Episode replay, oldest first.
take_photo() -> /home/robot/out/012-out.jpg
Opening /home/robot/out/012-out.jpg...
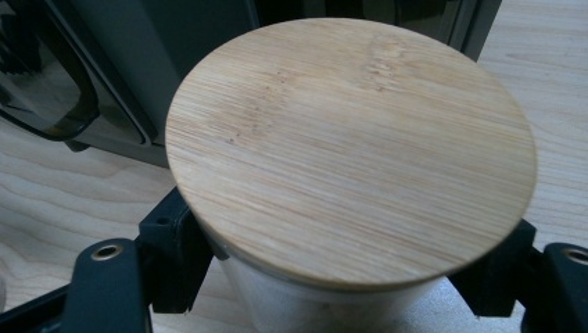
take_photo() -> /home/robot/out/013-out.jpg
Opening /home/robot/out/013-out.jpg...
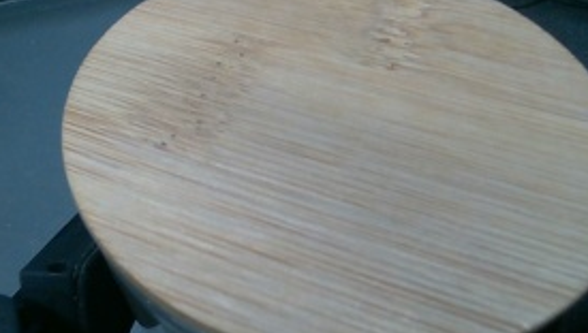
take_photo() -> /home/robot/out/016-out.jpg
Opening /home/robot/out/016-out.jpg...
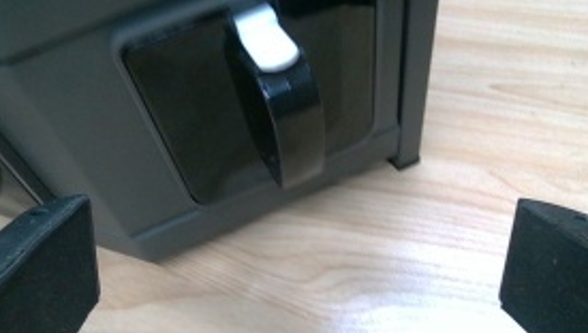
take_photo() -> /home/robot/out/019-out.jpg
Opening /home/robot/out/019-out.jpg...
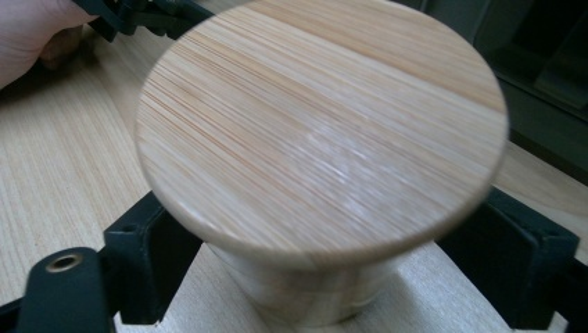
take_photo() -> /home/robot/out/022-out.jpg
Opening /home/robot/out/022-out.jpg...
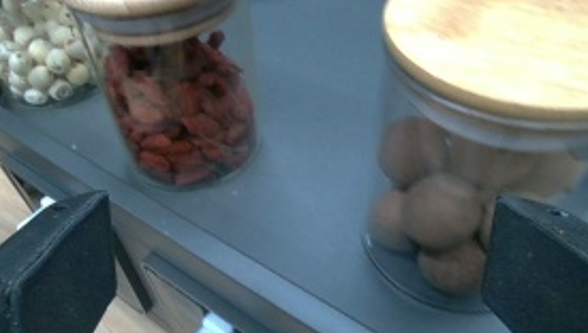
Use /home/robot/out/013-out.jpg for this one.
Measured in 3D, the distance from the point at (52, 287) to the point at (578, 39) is 192.8 centimeters.
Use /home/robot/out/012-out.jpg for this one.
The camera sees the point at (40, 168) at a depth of 18.6 centimeters.
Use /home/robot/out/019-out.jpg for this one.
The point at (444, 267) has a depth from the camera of 10.6 centimeters.
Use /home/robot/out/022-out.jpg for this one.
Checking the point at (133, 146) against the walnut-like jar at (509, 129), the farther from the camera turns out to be the point at (133, 146).
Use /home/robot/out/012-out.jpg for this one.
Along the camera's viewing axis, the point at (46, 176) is 18.0 centimeters out.
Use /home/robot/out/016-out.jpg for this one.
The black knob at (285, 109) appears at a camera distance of 12.2 centimeters.
